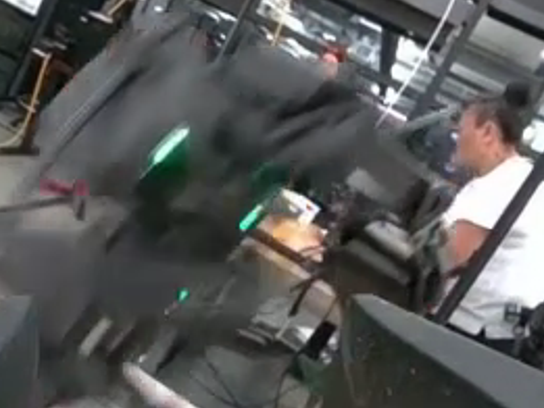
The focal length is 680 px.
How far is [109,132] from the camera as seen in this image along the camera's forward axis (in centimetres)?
30.7

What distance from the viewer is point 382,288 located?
1.892 feet

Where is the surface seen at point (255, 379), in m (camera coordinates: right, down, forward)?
(-0.082, 0.739, 2.873)

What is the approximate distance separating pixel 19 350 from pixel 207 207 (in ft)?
0.805

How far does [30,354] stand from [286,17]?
193.46 inches

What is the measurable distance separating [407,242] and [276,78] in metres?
0.238

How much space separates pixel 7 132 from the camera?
4.781 meters

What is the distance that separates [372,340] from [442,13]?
5.082 meters

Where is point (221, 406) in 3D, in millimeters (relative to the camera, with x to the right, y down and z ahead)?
(-192, 751, 2501)

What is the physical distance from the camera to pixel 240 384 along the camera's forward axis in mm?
2756

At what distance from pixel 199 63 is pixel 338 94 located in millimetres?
94

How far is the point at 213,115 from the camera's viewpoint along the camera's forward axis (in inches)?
11.94

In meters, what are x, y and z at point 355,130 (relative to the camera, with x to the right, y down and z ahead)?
(0.041, -0.039, 0.370)

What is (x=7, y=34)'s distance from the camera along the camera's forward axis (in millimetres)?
4694

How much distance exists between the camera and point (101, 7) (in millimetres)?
4639

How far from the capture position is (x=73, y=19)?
4.605 metres

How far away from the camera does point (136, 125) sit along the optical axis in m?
0.299
